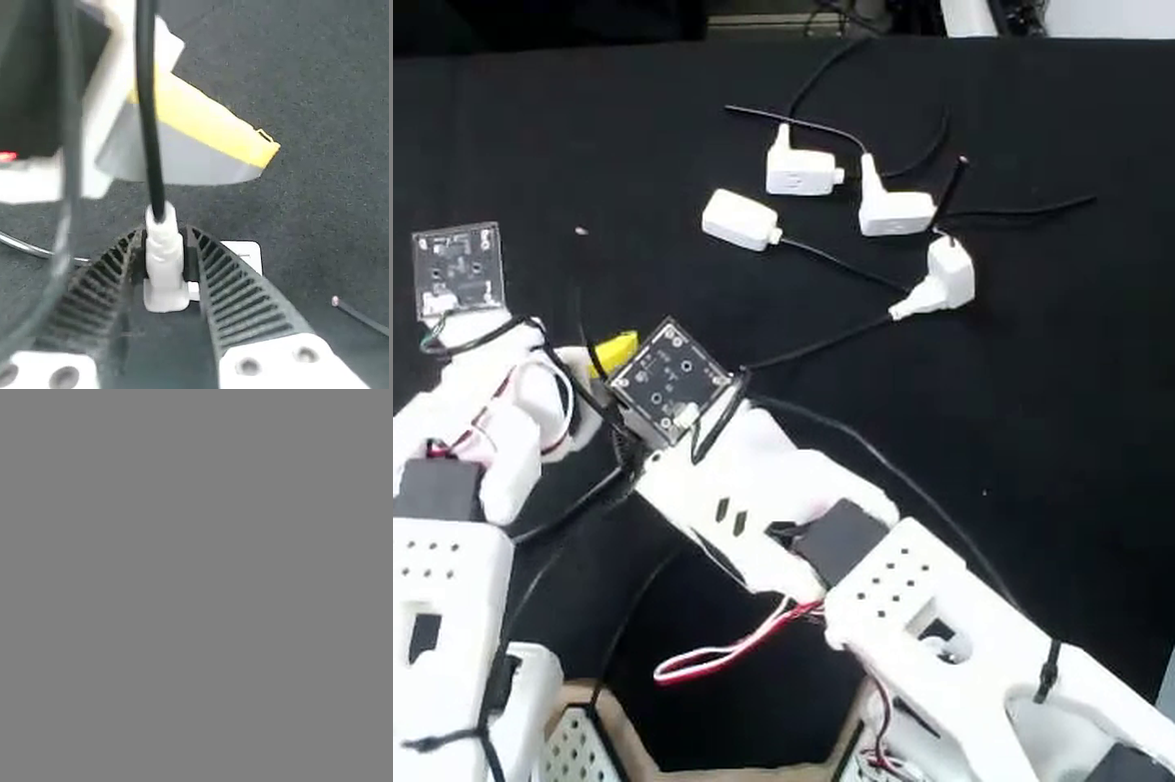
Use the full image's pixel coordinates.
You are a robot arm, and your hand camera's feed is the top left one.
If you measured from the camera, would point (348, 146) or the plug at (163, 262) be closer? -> The plug at (163, 262)
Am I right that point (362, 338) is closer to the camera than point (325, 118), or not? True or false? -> True
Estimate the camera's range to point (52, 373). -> About 7.2 centimetres
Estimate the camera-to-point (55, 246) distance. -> About 19.7 centimetres
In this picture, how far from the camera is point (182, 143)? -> About 9.9 centimetres
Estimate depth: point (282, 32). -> About 27.6 centimetres
